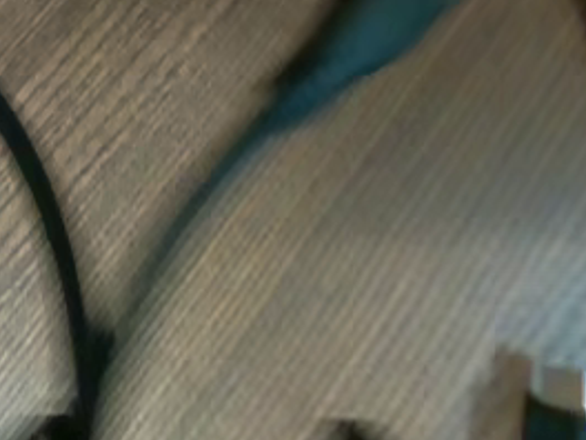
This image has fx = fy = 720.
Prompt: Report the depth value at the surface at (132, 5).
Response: About 17.3 cm from the camera.

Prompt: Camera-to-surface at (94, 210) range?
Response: The surface at (94, 210) sits about 17.1 cm away.

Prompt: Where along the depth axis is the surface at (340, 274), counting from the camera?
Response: Estimated at 18.1 cm.

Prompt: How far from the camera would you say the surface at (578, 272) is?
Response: Around 19.2 cm.

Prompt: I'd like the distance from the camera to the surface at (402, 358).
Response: Roughly 18.4 cm.

